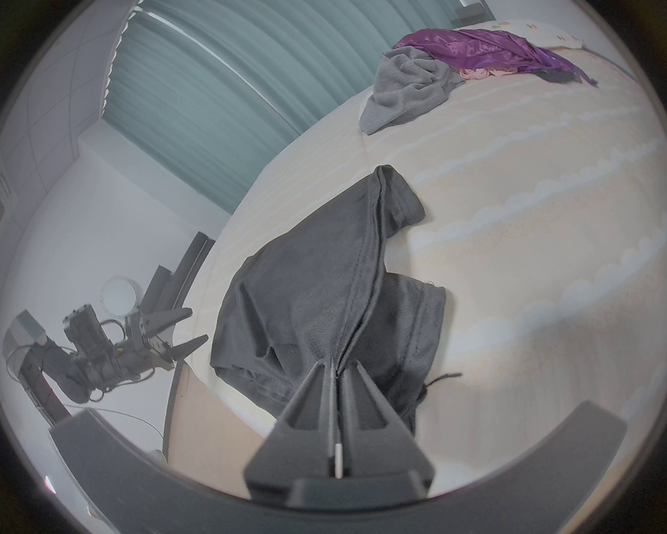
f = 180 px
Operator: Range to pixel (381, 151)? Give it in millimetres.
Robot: 240 millimetres
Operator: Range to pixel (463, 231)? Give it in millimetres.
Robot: 112 millimetres
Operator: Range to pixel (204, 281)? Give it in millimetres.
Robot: 589 millimetres
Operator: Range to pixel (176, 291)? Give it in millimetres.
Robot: 1675 millimetres
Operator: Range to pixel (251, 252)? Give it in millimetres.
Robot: 369 millimetres
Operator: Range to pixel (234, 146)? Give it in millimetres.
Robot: 1490 millimetres
